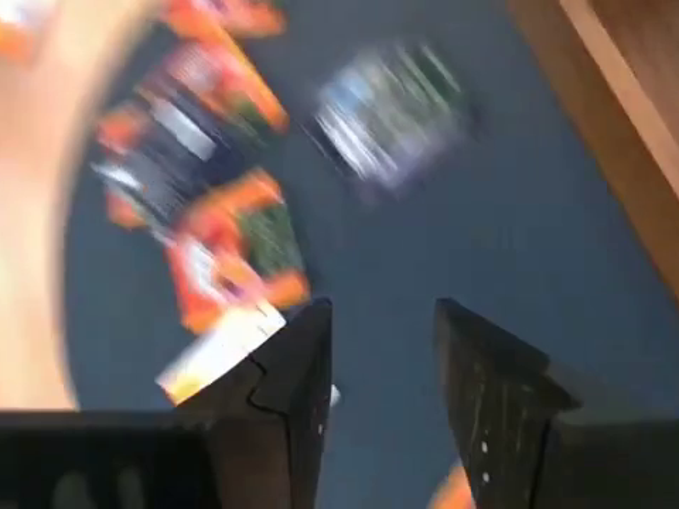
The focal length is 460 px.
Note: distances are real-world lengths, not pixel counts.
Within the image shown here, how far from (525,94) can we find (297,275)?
0.438 ft

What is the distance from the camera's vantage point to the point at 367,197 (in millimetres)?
220

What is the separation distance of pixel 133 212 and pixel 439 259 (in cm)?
17.3

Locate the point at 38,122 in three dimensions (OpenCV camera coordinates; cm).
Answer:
(-19.2, -8.5, 28.7)

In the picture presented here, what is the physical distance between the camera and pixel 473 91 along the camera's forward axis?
0.684ft

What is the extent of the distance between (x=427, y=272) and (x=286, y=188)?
8.2cm

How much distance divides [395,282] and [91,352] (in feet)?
0.602

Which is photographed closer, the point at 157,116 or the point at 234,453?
the point at 234,453

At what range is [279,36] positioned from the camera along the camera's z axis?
0.783 ft

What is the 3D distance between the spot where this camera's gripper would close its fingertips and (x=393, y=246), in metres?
0.109

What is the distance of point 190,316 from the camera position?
0.245m

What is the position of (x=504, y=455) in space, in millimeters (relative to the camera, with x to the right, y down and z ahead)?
(26, 32, 72)

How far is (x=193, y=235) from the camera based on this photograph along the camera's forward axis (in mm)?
246

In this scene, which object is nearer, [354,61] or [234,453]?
[234,453]

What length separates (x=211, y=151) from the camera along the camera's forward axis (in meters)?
0.246

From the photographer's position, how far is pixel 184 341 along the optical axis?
0.244 metres

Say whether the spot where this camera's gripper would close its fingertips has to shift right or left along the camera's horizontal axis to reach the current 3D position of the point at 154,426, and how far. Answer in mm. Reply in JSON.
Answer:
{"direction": "left", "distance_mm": 23}

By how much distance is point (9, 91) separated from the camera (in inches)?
11.70

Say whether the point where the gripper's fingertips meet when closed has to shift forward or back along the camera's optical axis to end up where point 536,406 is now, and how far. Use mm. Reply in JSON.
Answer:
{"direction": "back", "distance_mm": 47}

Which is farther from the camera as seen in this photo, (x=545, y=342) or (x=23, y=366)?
(x=23, y=366)

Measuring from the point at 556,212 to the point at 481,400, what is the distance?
0.464 ft

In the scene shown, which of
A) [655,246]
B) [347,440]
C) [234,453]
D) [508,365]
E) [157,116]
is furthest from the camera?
[157,116]

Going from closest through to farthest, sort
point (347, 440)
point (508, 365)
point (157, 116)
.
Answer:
point (508, 365), point (347, 440), point (157, 116)

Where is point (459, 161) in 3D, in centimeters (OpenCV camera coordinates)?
(5.4, -4.2, 20.8)

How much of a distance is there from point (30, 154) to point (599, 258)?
32.7 cm

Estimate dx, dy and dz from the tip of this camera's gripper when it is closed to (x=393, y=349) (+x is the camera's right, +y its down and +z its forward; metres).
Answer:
(0.016, 0.026, 0.102)

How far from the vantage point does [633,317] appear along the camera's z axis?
0.604ft
